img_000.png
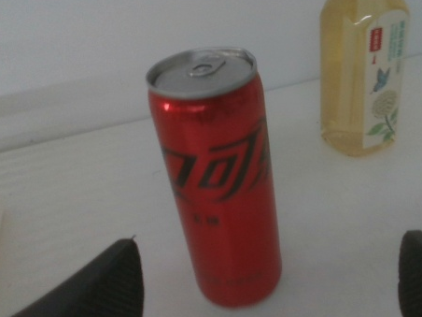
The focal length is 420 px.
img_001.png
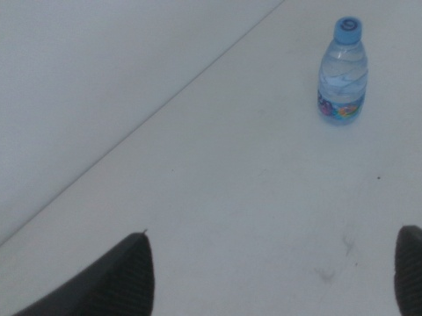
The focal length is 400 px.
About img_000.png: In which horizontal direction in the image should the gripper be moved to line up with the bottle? right
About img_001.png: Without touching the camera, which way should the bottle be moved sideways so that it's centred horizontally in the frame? left
